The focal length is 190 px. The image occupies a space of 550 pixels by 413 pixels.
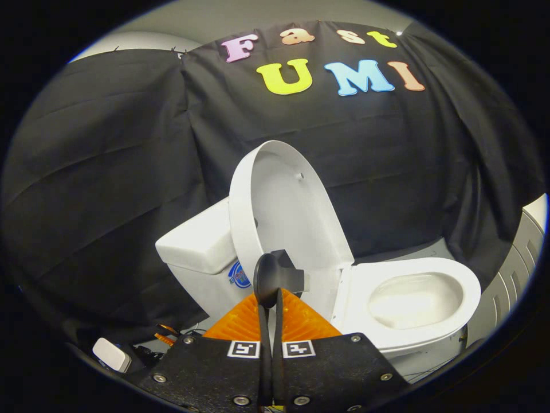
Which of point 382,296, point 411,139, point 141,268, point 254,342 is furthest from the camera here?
point 411,139

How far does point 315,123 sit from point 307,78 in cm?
36.5

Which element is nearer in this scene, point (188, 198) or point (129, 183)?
point (129, 183)

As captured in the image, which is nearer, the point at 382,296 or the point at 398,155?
the point at 382,296

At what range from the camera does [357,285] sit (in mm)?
404

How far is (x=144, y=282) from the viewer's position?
2.063ft

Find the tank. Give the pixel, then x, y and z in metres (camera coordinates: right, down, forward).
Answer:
(196, 244), at (-0.079, 0.042, 0.172)

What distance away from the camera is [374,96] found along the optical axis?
2.643ft

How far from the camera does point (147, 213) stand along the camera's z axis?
0.711 meters

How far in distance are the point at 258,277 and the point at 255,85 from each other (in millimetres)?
1186

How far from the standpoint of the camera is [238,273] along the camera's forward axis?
19.4cm

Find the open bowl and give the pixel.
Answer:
(414, 298)

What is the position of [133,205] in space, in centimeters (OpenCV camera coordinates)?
(-62.0, -1.5, 65.6)

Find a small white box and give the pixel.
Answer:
(111, 354)

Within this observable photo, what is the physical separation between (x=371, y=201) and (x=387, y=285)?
69.4cm

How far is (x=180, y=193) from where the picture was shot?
0.865 m

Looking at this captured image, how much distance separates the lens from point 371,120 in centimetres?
85.4

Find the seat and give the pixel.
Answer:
(467, 286)

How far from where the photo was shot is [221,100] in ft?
2.966

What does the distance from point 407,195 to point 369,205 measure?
0.263 m

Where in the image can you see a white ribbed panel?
[511, 275]

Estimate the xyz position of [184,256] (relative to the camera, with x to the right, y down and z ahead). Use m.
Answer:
(-0.097, 0.060, 0.177)
